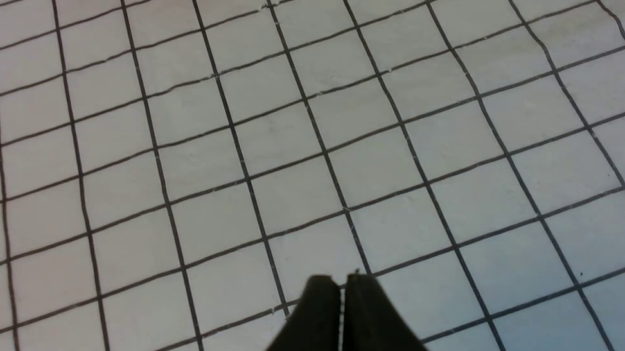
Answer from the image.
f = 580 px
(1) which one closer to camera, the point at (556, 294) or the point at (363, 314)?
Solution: point at (363, 314)
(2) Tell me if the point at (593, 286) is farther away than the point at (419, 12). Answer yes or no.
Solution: No.
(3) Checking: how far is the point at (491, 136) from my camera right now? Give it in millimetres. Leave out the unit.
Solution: 324
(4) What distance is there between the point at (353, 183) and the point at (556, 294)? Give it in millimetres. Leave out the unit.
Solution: 118
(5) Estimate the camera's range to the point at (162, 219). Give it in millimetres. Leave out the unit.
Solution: 329
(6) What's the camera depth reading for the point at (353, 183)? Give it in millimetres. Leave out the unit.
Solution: 323
